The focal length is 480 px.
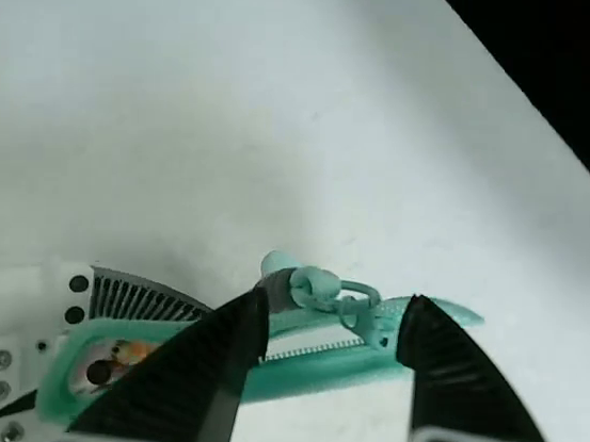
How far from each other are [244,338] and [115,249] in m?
0.23

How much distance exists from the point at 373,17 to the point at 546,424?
366 millimetres

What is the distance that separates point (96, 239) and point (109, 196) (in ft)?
0.10

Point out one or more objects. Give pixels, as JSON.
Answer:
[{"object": "teeth", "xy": [305, 350]}]

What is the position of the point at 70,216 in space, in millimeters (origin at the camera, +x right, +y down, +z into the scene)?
(-152, -3, 327)

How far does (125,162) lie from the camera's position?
1.135 feet

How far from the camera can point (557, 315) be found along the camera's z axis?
39.7cm

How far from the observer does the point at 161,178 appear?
349mm

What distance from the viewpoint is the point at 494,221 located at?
406 mm

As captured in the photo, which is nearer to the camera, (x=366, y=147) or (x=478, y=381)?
(x=478, y=381)

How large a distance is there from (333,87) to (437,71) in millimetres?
103

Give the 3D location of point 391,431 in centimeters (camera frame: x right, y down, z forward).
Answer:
(6.8, 14.9, 33.9)

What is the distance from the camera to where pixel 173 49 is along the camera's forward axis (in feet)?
1.25

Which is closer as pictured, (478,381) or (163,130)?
(478,381)

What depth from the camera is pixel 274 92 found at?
390 millimetres

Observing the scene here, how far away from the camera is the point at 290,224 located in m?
0.36

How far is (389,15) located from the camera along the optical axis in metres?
0.44
